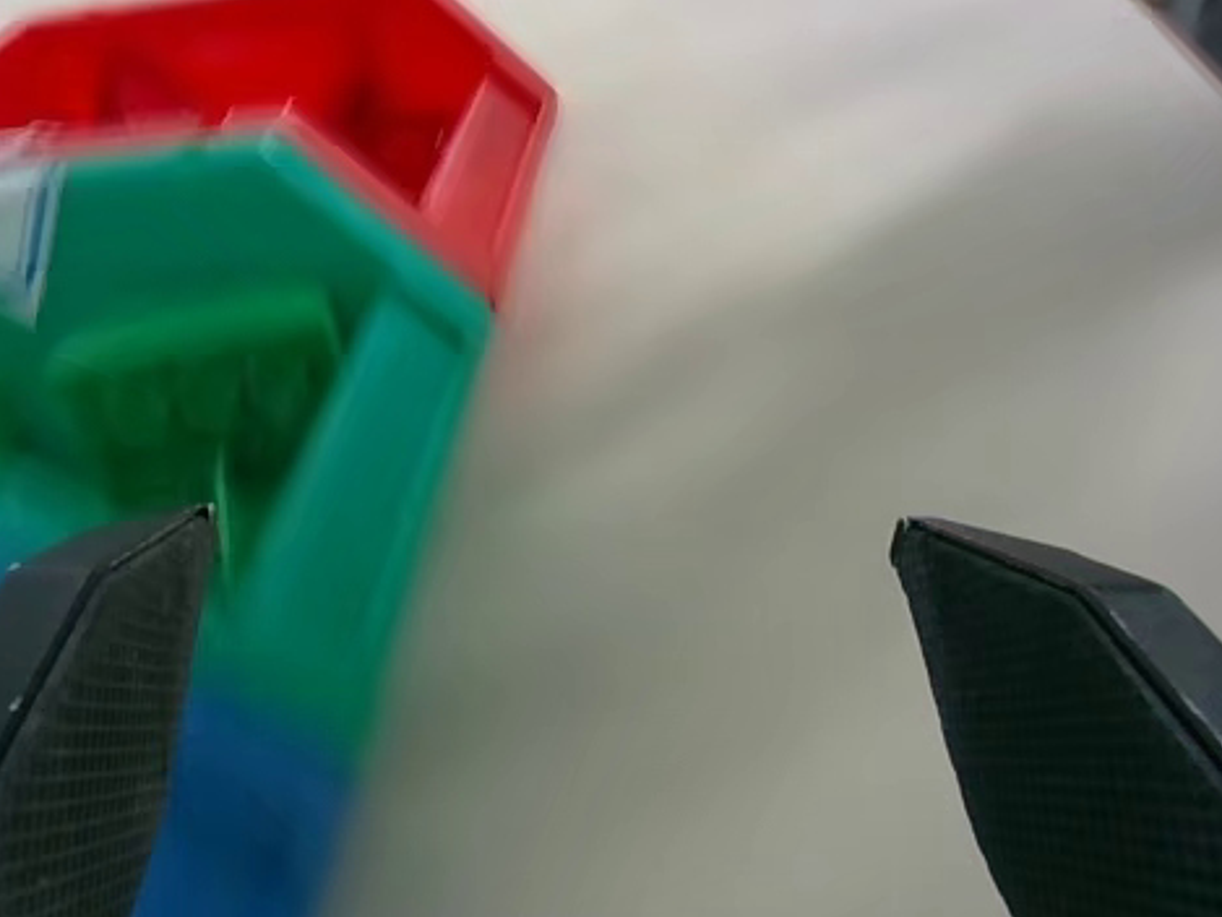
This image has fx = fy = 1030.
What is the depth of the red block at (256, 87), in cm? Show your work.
True size ≈ 18.4 cm
Endpoints: (8, 31), (542, 153)
Size in the image = √((542 − 8)² + (153 − 31)²) = 548 px
Depth = focal length × true size / size in the image = 1030 × 18.4 / 548 = 34.6 cm
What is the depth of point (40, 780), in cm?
6.3
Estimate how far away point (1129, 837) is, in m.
0.067
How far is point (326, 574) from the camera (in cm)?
18.6
